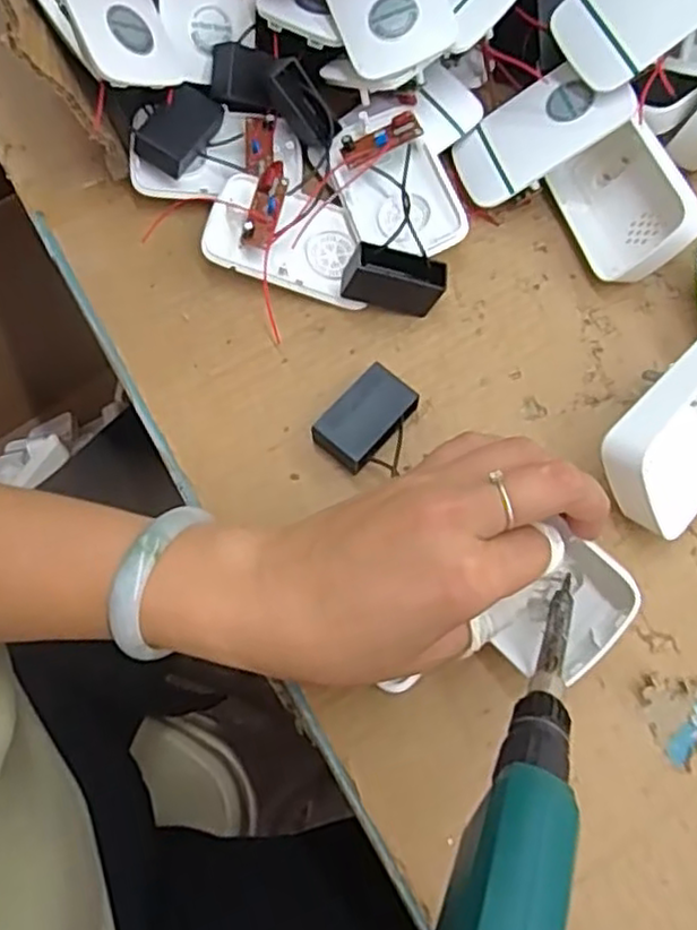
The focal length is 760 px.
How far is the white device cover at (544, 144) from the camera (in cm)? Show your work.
Edge pixels: (467, 198), (628, 84)
Physical size: about 10.7 cm
Apparent size = sqrt((628 - 467)^2 + (198 - 84)^2) = 197 px
Depth = focal length * physical size / apparent size = 760 * 10.7 / 197 = 41.3 cm
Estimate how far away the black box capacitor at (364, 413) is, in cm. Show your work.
Edge pixels: (402, 380), (328, 456)
Physical size: about 5.2 cm
Apparent size = sqrt((402 - 328)^2 + (456 - 380)^2) = 106 px
Depth = focal length * physical size / apparent size = 760 * 5.2 / 106 = 37.3 cm
